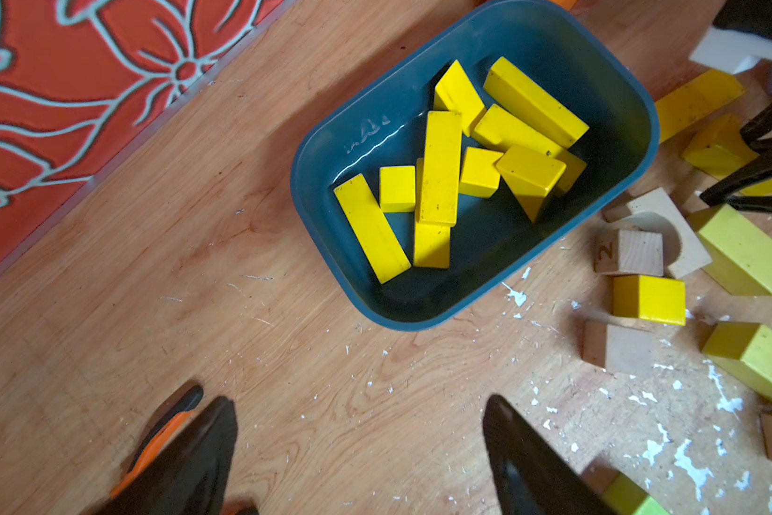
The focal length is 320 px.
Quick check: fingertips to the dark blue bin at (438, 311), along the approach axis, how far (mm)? 110 mm
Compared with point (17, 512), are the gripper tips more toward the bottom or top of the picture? top
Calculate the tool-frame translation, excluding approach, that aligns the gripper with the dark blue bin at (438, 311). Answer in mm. 57 mm right, 56 mm down
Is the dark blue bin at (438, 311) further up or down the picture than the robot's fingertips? up
